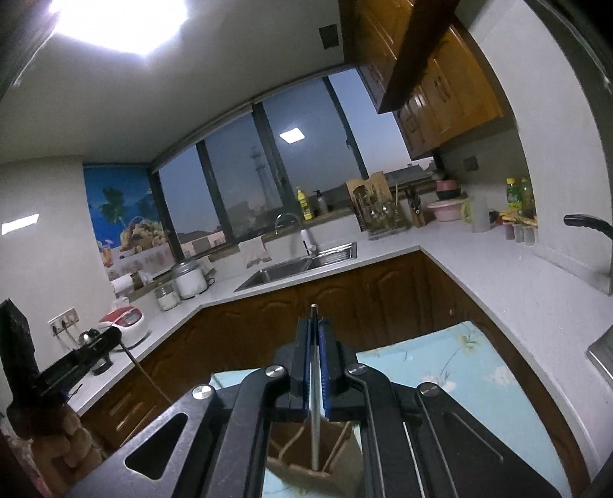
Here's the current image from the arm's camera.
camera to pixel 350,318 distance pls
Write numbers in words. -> One hundred thirty-one centimetres
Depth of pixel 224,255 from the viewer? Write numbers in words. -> One hundred ninety-seven centimetres
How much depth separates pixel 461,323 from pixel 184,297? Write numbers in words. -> One hundred twenty-one centimetres
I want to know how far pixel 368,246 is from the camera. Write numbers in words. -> One hundred forty-four centimetres
